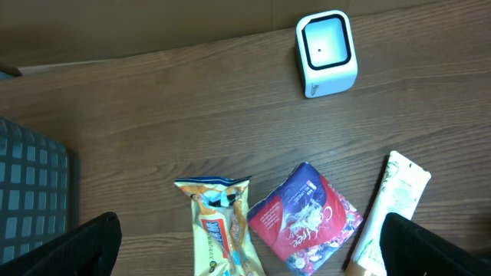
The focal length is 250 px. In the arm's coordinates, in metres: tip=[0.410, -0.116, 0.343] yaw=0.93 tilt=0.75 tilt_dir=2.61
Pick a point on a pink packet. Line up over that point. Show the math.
Pink packet: pixel (304, 219)
Going straight down, the gripper lands at: (264, 215)
Offset right in the picture ≈ 0.058 m
Offset up in the picture ≈ -0.006 m
Picture right, in the arm's axes = (cos(yaw), sin(yaw)) = (cos(0.93), sin(0.93)) = (0.598, 0.802)
Picture up, in the arm's axes = (-sin(yaw), cos(yaw)) = (-0.802, 0.598)
Move = offset right × picture right + offset up × picture up = 0.058 × (0.598, 0.802) + (-0.006) × (-0.802, 0.598) = (0.039, 0.043) m
New position = tip + move = (0.410, -0.116) + (0.039, 0.043) = (0.449, -0.073) m
Length of the move = √(0.039² + 0.043²) = 0.058 m
Lined up before moving (within 0.02 m)? 0.058 ≥ 0.02, so no
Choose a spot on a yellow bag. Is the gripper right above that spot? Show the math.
Yellow bag: pixel (225, 256)
Going straight down, the gripper lands at: (264, 215)
Offset right in the picture ≈ -0.063 m
Offset up in the picture ≈ -0.064 m
Picture right, in the arm's axes = (cos(yaw), sin(yaw)) = (cos(0.93), sin(0.93)) = (0.598, 0.802)
Picture up, in the arm's axes = (-sin(yaw), cos(yaw)) = (-0.802, 0.598)
Move = offset right × picture right + offset up × picture up = -0.063 × (0.598, 0.802) + (-0.064) × (-0.802, 0.598) = (0.014, -0.089) m
New position = tip + move = (0.410, -0.116) + (0.014, -0.089) = (0.424, -0.205) m
Length of the move = √(0.014² + (-0.089)²) = 0.090 m
Lined up (within 0.02 m)? 0.090 ≥ 0.02, so no
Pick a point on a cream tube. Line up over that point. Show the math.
Cream tube: pixel (406, 177)
Going straight down, the gripper lands at: (264, 215)
Offset right in the picture ≈ 0.227 m
Offset up in the picture ≈ 0.058 m
Picture right, in the arm's axes = (cos(yaw), sin(yaw)) = (cos(0.93), sin(0.93)) = (0.598, 0.802)
Picture up, in the arm's axes = (-sin(yaw), cos(yaw)) = (-0.802, 0.598)
Move = offset right × picture right + offset up × picture up = 0.227 × (0.598, 0.802) + 0.058 × (-0.802, 0.598) = (0.089, 0.217) m
New position = tip + move = (0.410, -0.116) + (0.089, 0.217) = (0.499, 0.101) m
Length of the move = √(0.089² + 0.217²) = 0.235 m
Lined up before moving (within 0.02 m)? 0.235 ≥ 0.02, so no
